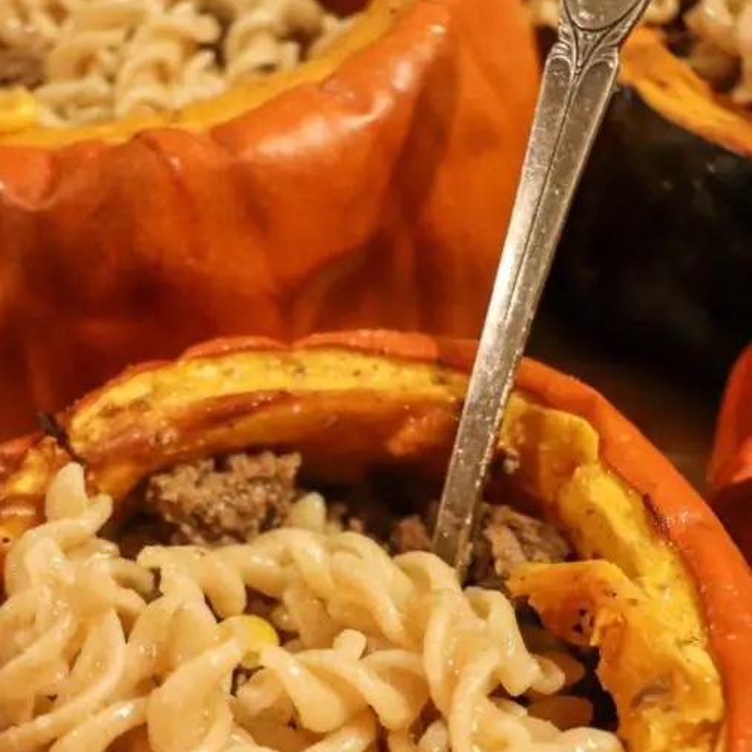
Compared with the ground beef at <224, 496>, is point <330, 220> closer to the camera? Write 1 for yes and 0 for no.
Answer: 0
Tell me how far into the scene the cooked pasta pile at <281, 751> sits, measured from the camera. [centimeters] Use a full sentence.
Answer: Seen from the camera, the cooked pasta pile at <281, 751> lies at a depth of 34cm.
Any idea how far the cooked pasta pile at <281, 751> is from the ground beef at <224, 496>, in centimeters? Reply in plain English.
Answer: Straight-line distance, the cooked pasta pile at <281, 751> to the ground beef at <224, 496>: 5cm.
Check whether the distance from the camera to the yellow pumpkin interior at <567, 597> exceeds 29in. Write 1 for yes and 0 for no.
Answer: 0
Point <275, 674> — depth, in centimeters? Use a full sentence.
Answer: Point <275, 674> is at a depth of 34cm.
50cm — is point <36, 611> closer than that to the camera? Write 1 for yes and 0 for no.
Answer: 1
